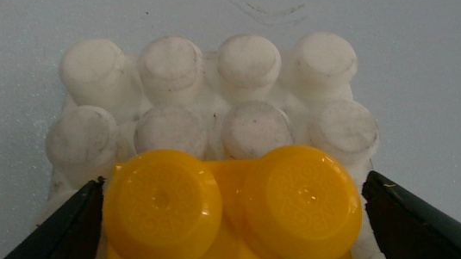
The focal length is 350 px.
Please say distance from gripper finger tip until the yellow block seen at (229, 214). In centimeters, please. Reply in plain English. 1.6cm.
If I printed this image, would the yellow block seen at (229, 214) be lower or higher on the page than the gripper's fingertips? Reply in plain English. The yellow block seen at (229, 214) is lower in the image.
